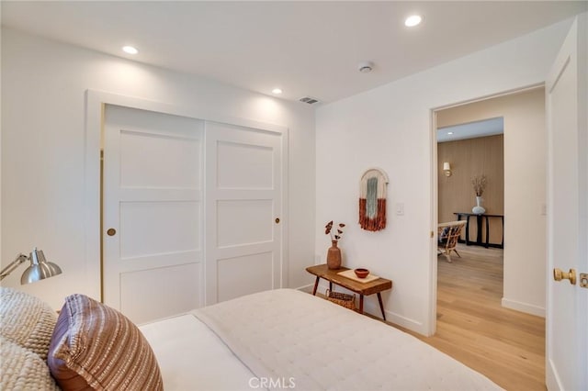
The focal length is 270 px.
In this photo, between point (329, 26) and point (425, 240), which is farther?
point (425, 240)

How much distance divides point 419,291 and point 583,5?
234 cm

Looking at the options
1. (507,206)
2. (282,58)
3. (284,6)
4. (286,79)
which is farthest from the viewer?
(507,206)

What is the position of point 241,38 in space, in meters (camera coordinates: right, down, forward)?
(-0.39, -1.17, 2.02)

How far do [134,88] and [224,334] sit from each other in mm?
2174

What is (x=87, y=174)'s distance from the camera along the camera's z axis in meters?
2.16

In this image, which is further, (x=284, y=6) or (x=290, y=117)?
(x=290, y=117)

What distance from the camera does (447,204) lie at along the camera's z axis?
7215mm

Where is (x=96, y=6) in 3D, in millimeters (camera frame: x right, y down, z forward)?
(-1220, -1163, 1678)

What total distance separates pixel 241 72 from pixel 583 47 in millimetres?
2338

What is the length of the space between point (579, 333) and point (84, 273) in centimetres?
313

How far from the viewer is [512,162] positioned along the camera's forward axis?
324 cm

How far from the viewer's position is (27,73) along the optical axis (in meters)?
1.96

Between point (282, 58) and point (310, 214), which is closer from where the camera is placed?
point (282, 58)

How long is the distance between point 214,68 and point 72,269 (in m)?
2.05

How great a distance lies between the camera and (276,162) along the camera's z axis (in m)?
3.29

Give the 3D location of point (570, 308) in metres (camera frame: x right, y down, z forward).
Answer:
(1.44, 0.59, 1.42)

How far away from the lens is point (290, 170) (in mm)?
3412

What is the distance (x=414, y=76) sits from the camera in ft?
8.63

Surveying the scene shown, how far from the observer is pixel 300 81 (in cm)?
280

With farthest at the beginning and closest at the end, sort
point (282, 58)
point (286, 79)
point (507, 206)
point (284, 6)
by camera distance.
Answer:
point (507, 206) > point (286, 79) > point (282, 58) > point (284, 6)

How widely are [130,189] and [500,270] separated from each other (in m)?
5.57

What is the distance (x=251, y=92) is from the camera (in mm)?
3070
